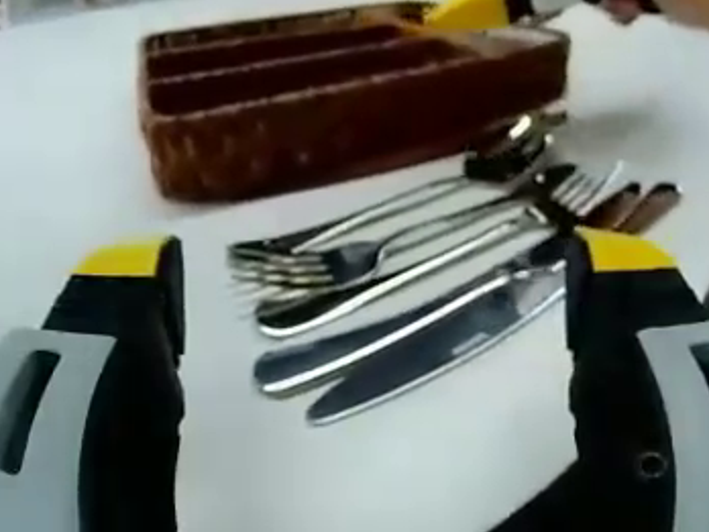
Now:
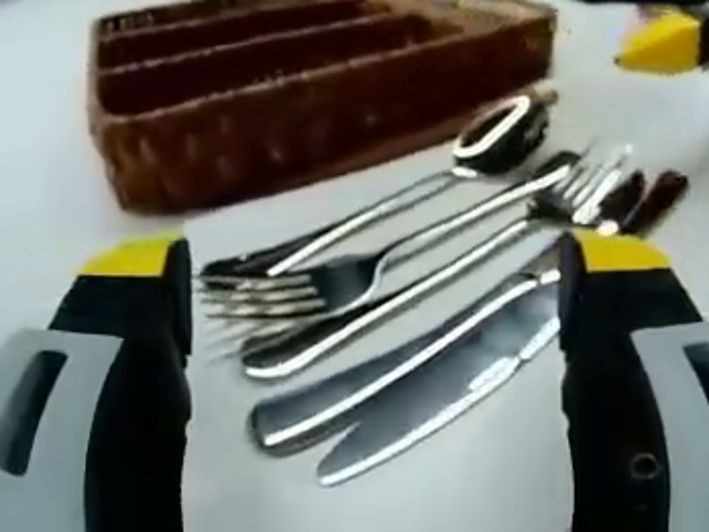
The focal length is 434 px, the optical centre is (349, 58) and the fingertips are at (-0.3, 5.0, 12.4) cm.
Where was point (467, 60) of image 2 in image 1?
[482, 80]
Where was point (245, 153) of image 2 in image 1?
[274, 154]
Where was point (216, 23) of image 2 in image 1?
[255, 43]
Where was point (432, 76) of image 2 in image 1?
[450, 93]
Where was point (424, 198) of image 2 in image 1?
[434, 198]
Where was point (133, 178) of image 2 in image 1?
[175, 170]
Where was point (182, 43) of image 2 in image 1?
[223, 60]
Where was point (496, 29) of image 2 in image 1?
[510, 53]
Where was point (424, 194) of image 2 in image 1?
[434, 195]
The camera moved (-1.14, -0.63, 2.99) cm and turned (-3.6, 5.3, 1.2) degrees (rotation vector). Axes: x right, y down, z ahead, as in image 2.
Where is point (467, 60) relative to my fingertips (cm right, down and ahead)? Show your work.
Same point in image 1: (482, 80)
Lens distortion: small
Corrected for the turn = (482, 80) rotated by (3.6, -5.3, -1.2) degrees = (439, 50)
Shift in x = 439 - 467 = -28 px
Pixels from centre = 439 - 349 = 90 px
Depth = (focal length × move right - pixels from centre × move ahead) / shift = (434 × (-1.14) - 90 × 2.99) / (-28) = (-494.76 - 269.1) / (-28) = -763.86 / (-28) = 27.3 cm
Right of the camera ≈ 7.6 cm
Down from the camera ≈ 0.1 cm
From the fingertips = (right, down, depth) - fingertips = (7.6, 0.1, 27.3) - (-0.3, 5.0, 12.4) = (7.9, -4.9, 14.9) cm
Would the fingertips close on that exact spot? no
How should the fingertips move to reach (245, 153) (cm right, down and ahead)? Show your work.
Same point in image 1: (274, 154)
Lens distortion: small
Corrected for the turn = (274, 154) rotated by (3.6, -5.3, -1.2) degrees = (235, 129)
Shift in y = 129 - 153 = -24 px
Pixels from centre = 129 - 58 = 71 px
Depth = (focal length × move down - pixels from centre × move ahead) / shift = (434 × (-0.63) - 71 × 2.99) / (-24) = (-273.42 - 212.29) / (-24) = -485.71 / (-24) = 20.2 cm
Right of the camera ≈ -5.1 cm
Down from the camera ≈ 4.6 cm
From the fingertips = (right, down, depth) - fingertips = (-5.1, 4.6, 20.2) - (-0.3, 5.0, 12.4) = (-4.8, -0.4, 7.8) cm
Would the fingertips close on that exact spot? no
